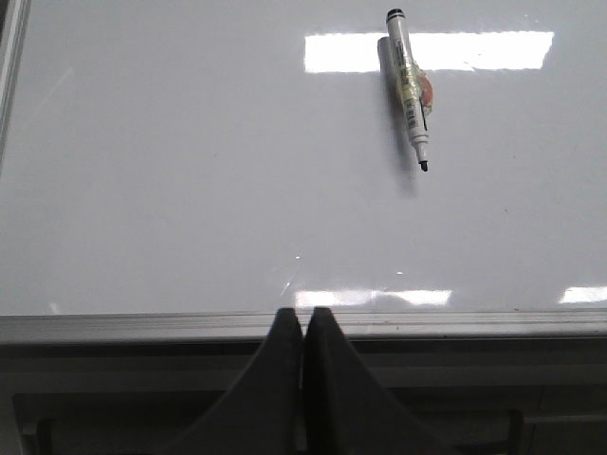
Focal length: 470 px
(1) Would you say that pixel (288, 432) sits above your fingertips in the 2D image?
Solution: No.
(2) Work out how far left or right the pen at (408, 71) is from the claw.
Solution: Right: 0.085 meters.
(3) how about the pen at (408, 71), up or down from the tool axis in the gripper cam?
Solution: Up.
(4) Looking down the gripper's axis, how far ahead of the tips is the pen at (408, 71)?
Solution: 0.279 meters.
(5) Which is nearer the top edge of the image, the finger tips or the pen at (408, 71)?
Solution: The pen at (408, 71).
